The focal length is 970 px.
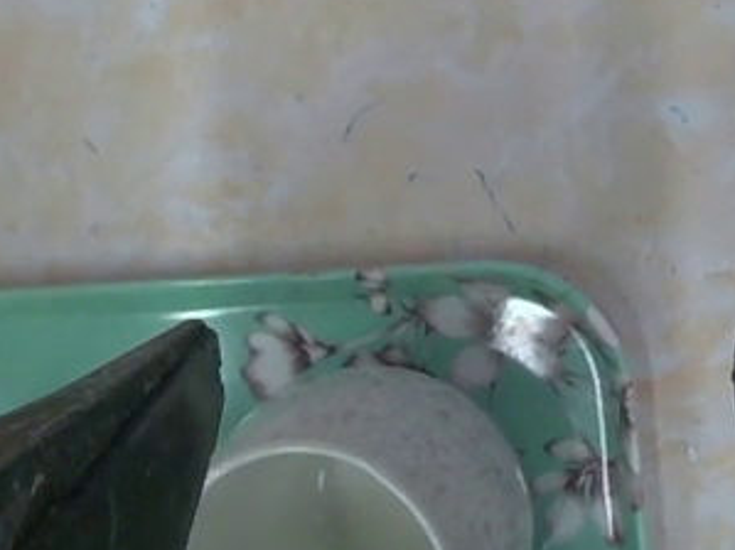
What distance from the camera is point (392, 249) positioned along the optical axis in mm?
330

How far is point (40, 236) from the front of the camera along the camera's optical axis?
37.6 centimetres

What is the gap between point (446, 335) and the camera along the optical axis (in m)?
0.32

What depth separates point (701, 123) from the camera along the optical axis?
292mm

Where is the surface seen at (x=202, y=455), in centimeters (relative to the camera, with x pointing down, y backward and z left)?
(2.5, -14.3, 2.3)

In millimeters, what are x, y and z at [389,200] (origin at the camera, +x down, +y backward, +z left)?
(-26, -329, -8)

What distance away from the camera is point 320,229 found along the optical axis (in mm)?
338

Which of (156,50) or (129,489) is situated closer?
(129,489)

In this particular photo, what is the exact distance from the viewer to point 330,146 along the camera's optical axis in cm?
33.5

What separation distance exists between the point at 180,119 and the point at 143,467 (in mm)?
251

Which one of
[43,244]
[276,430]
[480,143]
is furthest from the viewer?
[43,244]

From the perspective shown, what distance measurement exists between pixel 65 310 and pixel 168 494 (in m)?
0.25

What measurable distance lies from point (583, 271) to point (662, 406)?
0.05 metres

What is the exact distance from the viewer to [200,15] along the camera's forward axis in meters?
0.35

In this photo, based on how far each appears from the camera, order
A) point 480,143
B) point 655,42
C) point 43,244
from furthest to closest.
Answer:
point 43,244 > point 480,143 > point 655,42

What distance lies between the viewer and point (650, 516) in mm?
307

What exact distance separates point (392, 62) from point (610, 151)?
80 millimetres

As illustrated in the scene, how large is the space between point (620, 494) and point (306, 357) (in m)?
0.12

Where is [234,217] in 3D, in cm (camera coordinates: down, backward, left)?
(-2.1, -34.9, 4.6)

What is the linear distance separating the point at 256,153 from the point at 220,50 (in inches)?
1.55

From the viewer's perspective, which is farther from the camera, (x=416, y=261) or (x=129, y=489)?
(x=416, y=261)

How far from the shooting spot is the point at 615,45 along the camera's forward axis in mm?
299
